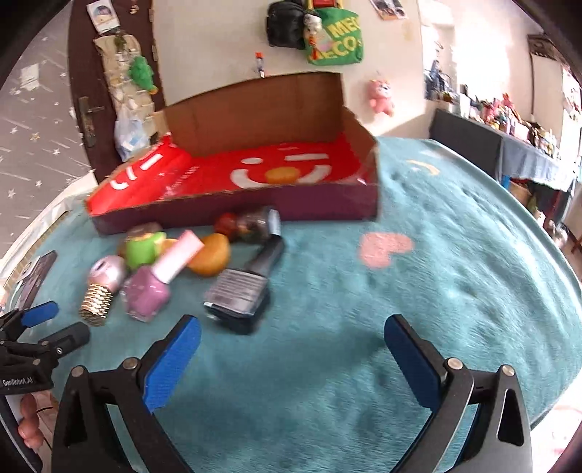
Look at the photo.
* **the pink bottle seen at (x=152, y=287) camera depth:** 13.3 cm.
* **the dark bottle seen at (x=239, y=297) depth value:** 12.3 cm.
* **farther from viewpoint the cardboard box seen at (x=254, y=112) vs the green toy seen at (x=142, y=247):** The cardboard box.
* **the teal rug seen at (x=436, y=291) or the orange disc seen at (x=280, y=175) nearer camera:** The teal rug.
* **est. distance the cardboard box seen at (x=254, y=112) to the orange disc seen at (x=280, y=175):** 21.3 cm.
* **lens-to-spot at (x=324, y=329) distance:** 12.2 cm.
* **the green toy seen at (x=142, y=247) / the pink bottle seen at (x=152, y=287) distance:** 4.0 cm.
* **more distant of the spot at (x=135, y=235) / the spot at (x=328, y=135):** The spot at (x=328, y=135).
